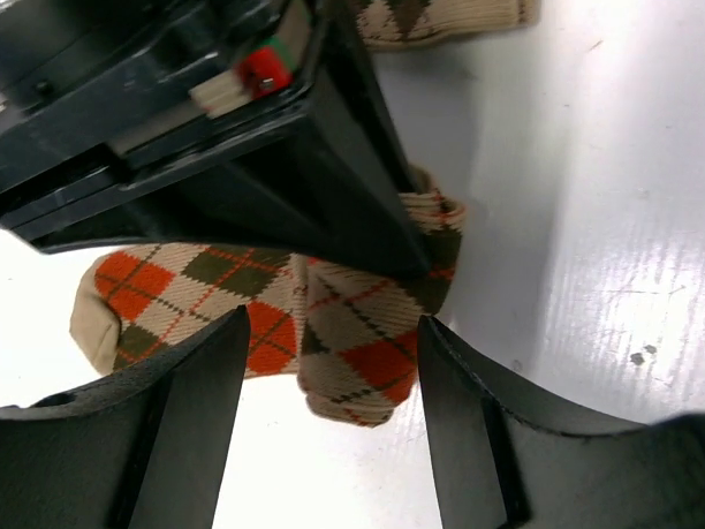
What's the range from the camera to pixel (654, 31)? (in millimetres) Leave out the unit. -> 139
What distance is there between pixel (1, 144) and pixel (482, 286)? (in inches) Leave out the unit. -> 5.8
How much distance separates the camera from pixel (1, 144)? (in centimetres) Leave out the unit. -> 9.4
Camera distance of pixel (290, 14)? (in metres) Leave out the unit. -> 0.090
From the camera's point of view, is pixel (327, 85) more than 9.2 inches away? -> No
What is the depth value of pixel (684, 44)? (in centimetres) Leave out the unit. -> 13.7
